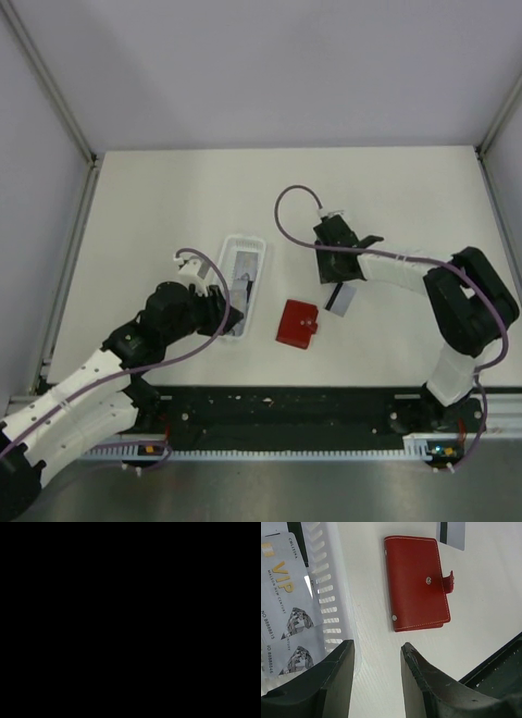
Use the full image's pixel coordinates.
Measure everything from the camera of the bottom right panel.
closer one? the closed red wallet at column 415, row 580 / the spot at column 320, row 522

The spot at column 320, row 522

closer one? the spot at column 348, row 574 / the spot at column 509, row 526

The spot at column 348, row 574

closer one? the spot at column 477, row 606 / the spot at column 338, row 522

The spot at column 338, row 522

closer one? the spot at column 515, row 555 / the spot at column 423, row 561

The spot at column 423, row 561

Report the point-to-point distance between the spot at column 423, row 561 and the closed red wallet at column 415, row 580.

0.027 m

